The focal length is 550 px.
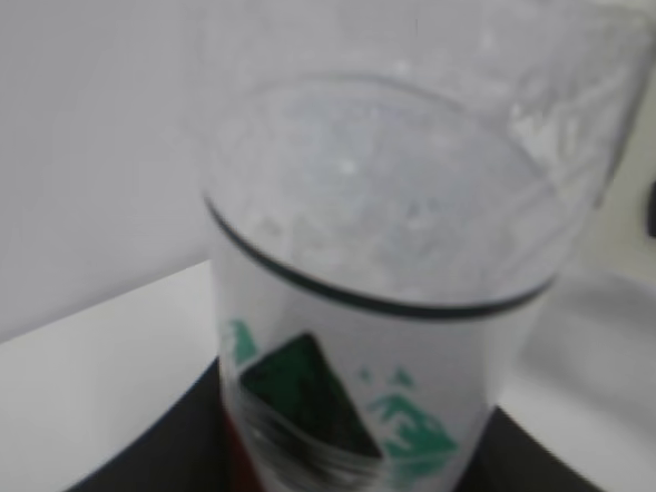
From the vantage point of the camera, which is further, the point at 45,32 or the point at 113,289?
the point at 113,289

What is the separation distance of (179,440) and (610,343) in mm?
272

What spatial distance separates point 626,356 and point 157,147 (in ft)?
0.932

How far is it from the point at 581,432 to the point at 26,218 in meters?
0.298

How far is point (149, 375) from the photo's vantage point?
0.297 metres

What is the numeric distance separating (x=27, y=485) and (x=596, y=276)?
32.6 centimetres

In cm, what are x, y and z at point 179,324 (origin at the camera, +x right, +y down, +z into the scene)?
(-8.9, 4.7, 33.2)

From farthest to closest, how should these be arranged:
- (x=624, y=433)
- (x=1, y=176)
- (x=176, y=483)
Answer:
(x=1, y=176) → (x=624, y=433) → (x=176, y=483)

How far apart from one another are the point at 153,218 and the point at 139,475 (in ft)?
0.954

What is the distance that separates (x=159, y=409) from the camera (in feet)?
0.907

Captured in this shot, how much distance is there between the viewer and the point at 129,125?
1.030 ft

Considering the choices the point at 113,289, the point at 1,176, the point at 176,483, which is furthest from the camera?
the point at 113,289

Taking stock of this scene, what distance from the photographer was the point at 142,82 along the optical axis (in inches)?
12.12

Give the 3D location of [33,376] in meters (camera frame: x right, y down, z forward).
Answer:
(-0.160, 0.071, 0.303)

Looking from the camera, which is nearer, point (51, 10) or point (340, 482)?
point (340, 482)

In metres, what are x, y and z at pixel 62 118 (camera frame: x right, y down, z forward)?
(-0.140, -0.068, 0.291)

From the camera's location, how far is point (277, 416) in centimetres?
7.3

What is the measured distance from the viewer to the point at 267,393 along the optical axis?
7.2cm

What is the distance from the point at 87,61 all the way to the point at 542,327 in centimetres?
28.4

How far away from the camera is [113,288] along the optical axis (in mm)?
352

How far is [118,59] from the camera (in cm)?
29.5

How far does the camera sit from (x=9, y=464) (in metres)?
0.253

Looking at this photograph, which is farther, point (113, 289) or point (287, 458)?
point (113, 289)
